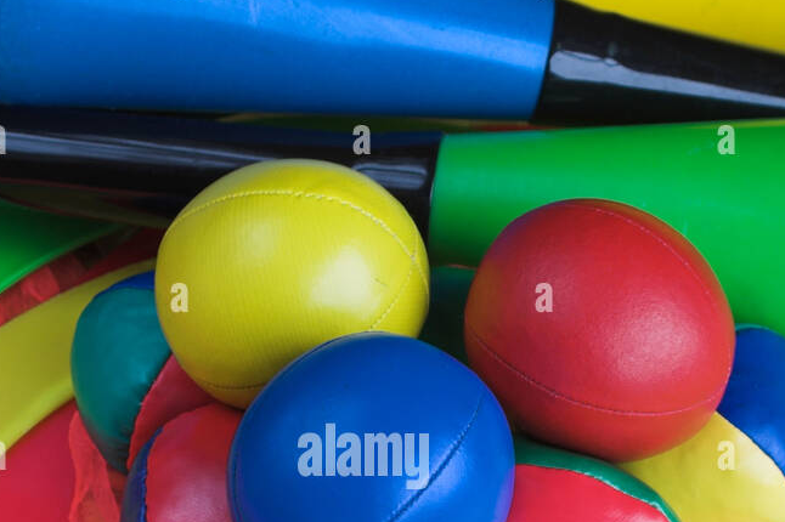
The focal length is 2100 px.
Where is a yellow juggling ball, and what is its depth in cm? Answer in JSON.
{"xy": [284, 270], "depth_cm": 51.2}
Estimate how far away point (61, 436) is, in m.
0.597
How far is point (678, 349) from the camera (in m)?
0.509
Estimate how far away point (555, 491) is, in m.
0.513
